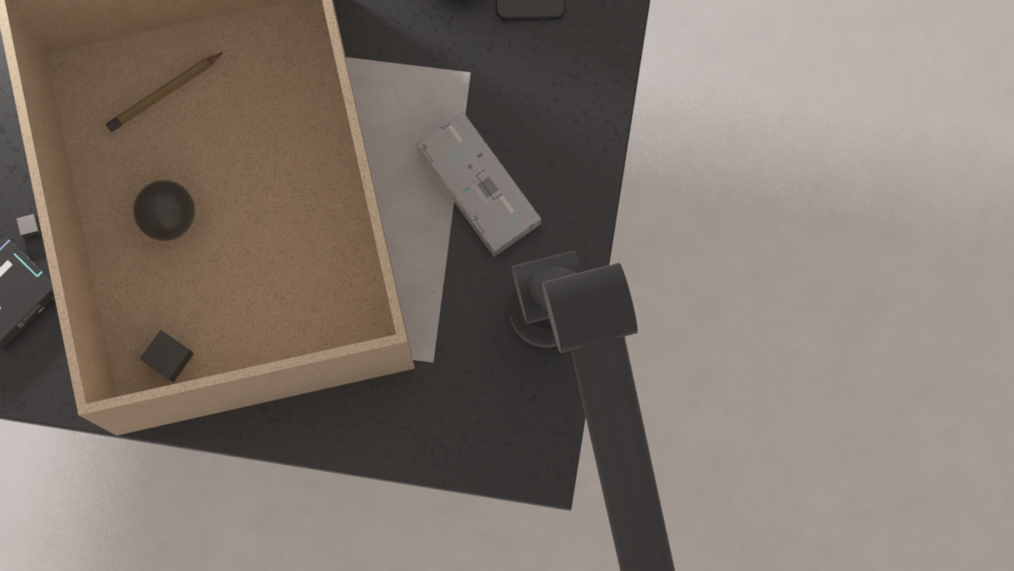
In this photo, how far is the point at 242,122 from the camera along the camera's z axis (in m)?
2.382

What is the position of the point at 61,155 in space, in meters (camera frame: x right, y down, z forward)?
(-0.436, -0.127, 2.326)

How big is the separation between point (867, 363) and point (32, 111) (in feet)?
4.371

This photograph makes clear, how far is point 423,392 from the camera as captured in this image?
2347mm

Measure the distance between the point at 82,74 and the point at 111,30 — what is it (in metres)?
0.060

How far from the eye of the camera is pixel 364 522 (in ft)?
10.152

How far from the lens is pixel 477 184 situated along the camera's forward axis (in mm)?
2344

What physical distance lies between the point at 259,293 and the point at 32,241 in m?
0.233

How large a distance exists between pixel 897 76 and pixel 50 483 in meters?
1.242

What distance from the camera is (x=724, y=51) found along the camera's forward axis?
3.189m

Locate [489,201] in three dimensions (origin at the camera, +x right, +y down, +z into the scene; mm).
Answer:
(-17, -83, 2342)

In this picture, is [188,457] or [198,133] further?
[188,457]

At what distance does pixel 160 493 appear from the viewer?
10.162ft

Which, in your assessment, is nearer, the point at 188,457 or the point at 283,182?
the point at 283,182

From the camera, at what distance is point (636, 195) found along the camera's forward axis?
10.366 feet

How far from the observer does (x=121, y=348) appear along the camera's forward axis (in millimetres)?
2348

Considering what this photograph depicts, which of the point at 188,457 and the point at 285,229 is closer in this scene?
the point at 285,229
